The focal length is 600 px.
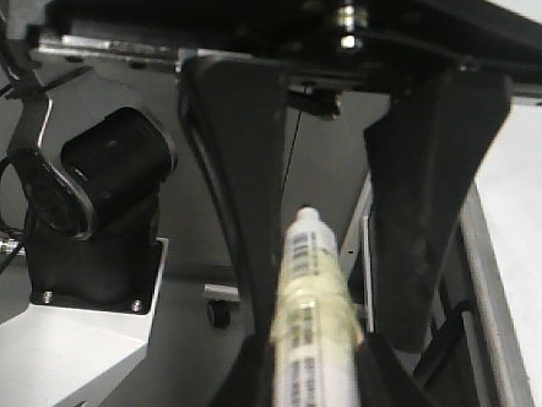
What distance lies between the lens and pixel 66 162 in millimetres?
400

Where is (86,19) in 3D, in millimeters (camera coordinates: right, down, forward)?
(-43, -43, 146)

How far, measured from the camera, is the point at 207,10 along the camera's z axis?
14.2cm

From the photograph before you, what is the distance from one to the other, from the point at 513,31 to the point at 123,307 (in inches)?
16.32

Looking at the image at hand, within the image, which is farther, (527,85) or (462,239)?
(462,239)

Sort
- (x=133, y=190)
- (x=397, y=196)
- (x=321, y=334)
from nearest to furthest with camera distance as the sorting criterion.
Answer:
(x=321, y=334)
(x=397, y=196)
(x=133, y=190)

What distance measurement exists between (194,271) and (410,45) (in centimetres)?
123.9

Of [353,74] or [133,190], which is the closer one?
[353,74]

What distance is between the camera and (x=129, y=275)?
0.487 meters

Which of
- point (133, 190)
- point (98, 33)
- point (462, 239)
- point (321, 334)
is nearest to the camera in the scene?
point (321, 334)

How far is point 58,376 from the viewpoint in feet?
1.590

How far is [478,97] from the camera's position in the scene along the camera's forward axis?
155 millimetres

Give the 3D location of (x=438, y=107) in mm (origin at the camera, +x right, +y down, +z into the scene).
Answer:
(44, -25, 156)

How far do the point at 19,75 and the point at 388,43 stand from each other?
0.330m

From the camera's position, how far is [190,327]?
135.8 centimetres

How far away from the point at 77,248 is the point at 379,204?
1.046ft

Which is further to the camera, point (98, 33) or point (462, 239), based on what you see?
point (462, 239)

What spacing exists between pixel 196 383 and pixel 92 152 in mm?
971

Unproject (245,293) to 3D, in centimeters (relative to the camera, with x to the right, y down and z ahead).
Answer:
(-0.6, 2.2, 14.6)

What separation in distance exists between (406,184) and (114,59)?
0.083m

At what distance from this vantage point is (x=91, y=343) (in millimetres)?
492

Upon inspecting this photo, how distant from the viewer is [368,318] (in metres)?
0.164

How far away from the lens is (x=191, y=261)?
1336 millimetres
